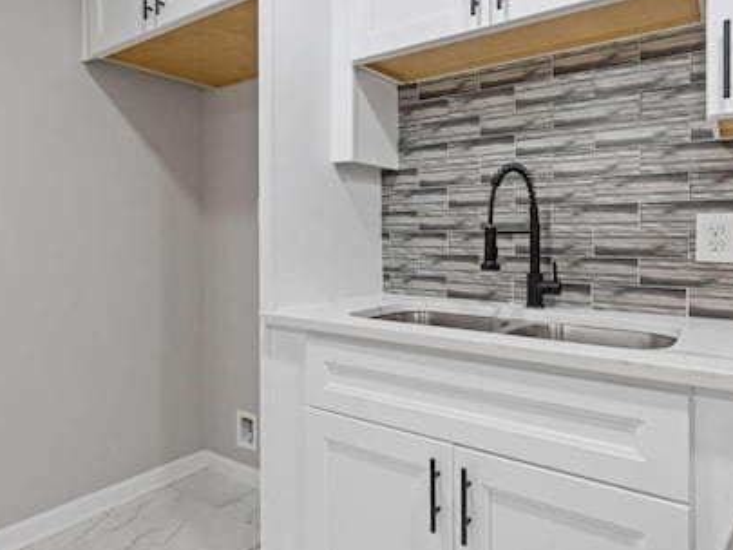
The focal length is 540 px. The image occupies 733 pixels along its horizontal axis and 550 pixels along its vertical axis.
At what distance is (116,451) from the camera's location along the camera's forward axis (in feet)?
7.48

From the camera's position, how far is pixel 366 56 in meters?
1.63

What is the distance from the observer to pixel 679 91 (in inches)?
58.2

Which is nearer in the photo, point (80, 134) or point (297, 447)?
point (297, 447)

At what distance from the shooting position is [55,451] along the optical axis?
206 cm

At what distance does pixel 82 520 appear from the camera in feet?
6.99

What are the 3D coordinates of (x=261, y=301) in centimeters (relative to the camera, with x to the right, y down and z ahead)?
(-31, 7, 158)

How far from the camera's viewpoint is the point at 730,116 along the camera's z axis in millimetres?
1196

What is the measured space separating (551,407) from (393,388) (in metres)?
0.37

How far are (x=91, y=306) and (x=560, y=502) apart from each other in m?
1.85

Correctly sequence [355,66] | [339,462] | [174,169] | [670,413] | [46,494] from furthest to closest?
[174,169] → [46,494] → [355,66] → [339,462] → [670,413]

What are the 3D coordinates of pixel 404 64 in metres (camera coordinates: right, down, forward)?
(0.12, -0.69, 1.73)

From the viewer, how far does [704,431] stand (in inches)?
39.3

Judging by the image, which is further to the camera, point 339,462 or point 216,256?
point 216,256

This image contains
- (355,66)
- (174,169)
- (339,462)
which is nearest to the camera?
(339,462)

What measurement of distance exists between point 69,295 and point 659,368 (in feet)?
6.61

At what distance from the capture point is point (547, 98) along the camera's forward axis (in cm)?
167

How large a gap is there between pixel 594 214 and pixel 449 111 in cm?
59

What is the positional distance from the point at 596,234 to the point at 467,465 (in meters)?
0.80

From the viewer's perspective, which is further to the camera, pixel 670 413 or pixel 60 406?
pixel 60 406

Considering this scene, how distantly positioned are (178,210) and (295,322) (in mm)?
1285

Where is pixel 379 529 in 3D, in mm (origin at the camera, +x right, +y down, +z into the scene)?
(25, 619, 1371)

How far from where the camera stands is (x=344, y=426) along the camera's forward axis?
4.62ft
